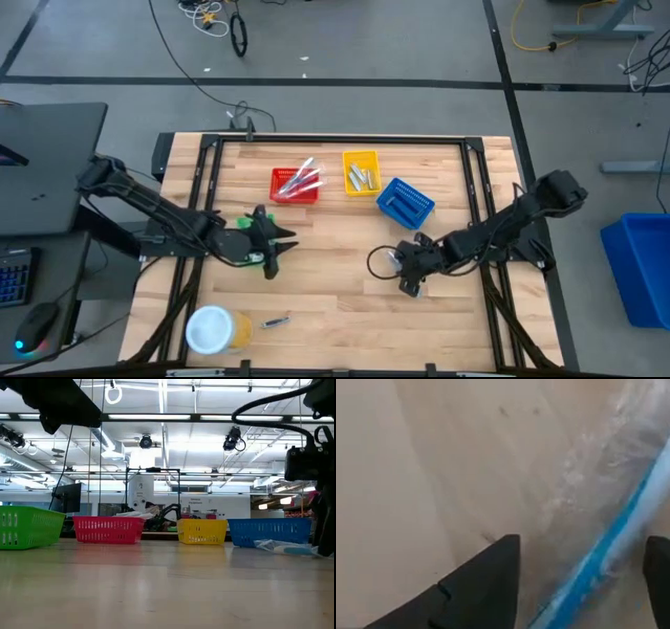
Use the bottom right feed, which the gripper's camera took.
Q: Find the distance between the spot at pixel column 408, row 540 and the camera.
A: 12.4 cm
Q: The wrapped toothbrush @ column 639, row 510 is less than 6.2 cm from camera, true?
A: no
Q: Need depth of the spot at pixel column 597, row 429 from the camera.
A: 11.1 cm
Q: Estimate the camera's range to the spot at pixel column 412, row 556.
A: 12.4 cm
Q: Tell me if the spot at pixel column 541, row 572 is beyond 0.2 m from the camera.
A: no
